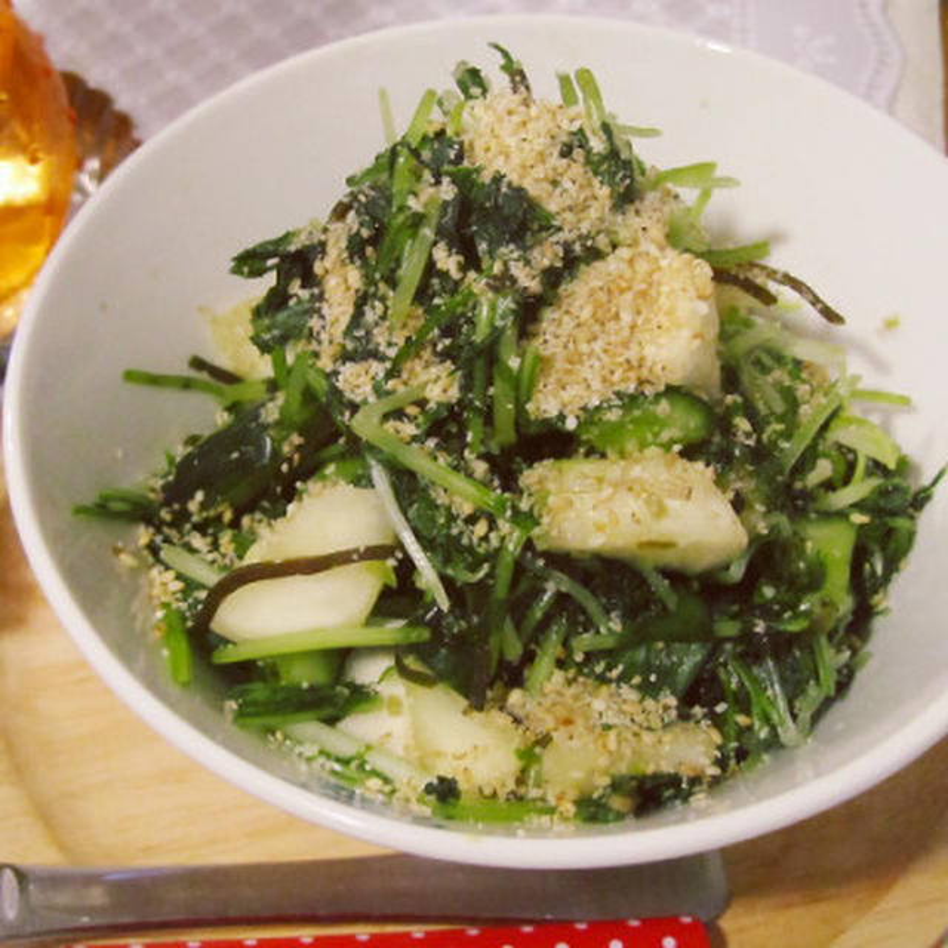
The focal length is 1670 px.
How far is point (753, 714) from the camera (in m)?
0.30
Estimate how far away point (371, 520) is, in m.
0.30
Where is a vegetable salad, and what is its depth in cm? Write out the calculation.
Pixel: (523, 479)
Edges: (126, 372), (885, 591)
Size in the image = √((885 - 126)² + (591 - 372)²) = 790 px
Physical size ≈ 14.4 cm
Distance from the camera = focal length × physical size / size in the image = 1670 × 14.4 / 790 = 30.4 cm
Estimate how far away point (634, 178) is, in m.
0.32
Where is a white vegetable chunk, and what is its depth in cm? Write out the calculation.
Pixel: (634, 511)
Edges: (525, 488), (744, 529)
Size in the image = √((744 - 525)² + (529 - 488)²) = 223 px
Physical size ≈ 3.9 cm
Distance from the camera = focal length × physical size / size in the image = 1670 × 3.9 / 223 = 29.2 cm
